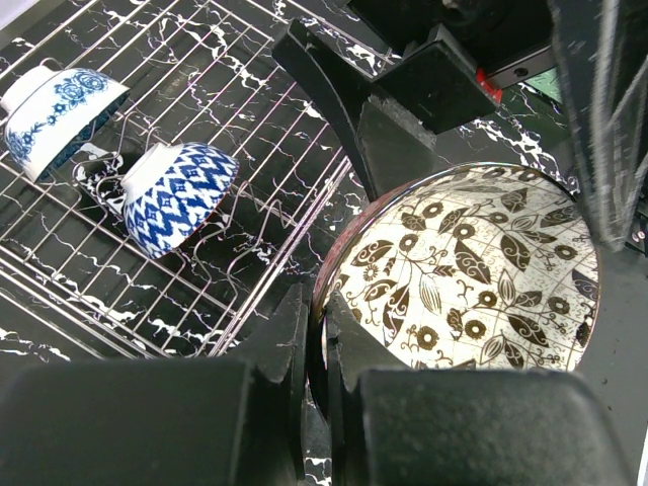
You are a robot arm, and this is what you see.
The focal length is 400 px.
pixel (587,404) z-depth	3.2 centimetres
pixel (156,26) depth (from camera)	48.6 centimetres
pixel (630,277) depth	49.0 centimetres
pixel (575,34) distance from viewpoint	10.8 centimetres
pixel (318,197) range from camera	45.3 centimetres
